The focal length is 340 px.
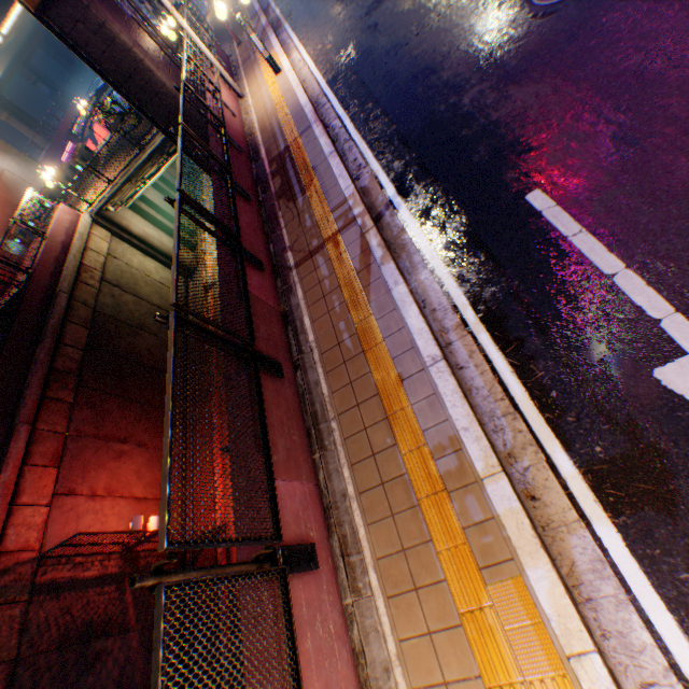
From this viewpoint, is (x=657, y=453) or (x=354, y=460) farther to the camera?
(x=354, y=460)

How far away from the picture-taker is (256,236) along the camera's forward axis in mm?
6961

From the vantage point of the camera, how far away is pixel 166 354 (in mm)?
17500

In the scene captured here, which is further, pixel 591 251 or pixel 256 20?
pixel 256 20

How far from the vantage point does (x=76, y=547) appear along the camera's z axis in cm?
1062

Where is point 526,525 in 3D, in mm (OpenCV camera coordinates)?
(1651, 1641, 3117)

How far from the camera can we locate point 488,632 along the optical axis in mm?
2969

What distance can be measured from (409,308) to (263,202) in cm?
522

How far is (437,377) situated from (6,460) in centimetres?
1296

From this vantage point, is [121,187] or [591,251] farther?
[121,187]

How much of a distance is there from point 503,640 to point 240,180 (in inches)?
347

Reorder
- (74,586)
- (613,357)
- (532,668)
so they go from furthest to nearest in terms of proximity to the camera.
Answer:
(74,586), (613,357), (532,668)

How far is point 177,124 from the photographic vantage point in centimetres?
1273

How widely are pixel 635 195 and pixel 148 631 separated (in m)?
16.1

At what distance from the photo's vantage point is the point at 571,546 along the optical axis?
120 inches

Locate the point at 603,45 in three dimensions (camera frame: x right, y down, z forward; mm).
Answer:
(3708, -4278, 4934)

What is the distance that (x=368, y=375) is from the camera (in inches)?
184

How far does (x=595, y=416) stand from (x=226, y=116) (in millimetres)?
11070

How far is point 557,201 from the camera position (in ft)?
14.4

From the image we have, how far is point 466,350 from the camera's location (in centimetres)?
427

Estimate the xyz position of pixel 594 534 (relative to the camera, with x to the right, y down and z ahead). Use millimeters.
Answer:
(2185, 1659, 3008)

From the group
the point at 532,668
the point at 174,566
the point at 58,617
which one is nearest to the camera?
the point at 532,668

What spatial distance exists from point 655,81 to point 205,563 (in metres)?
16.8
